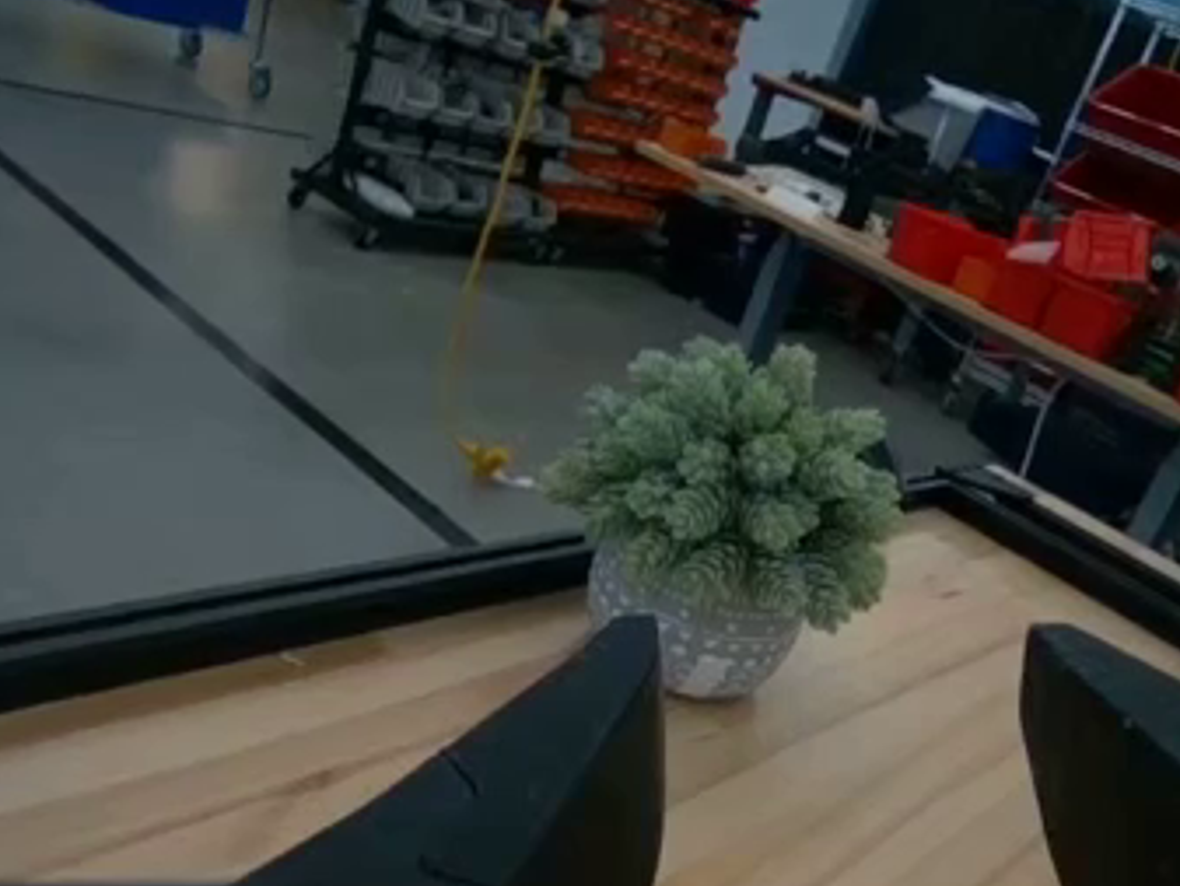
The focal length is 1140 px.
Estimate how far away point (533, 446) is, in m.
2.874
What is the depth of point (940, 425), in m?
4.246
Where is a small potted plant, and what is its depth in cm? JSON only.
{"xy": [719, 481], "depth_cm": 42.6}
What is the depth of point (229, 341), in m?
2.771
